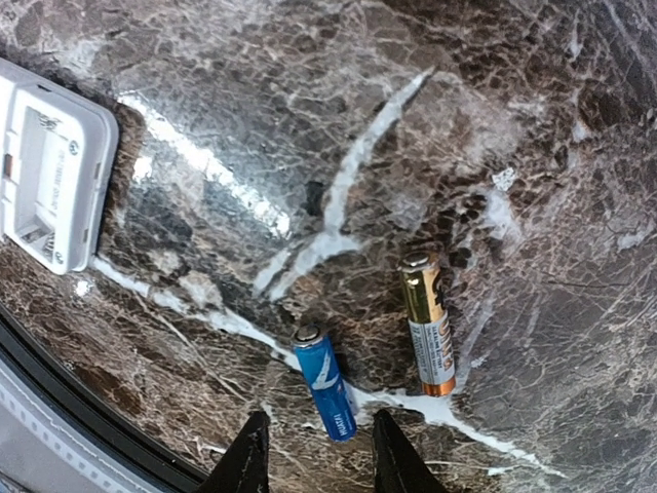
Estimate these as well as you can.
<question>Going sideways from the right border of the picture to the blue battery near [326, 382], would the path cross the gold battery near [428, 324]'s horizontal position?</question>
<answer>Yes</answer>
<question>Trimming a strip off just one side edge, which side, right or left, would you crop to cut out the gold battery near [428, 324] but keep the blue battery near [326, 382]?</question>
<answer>Right</answer>
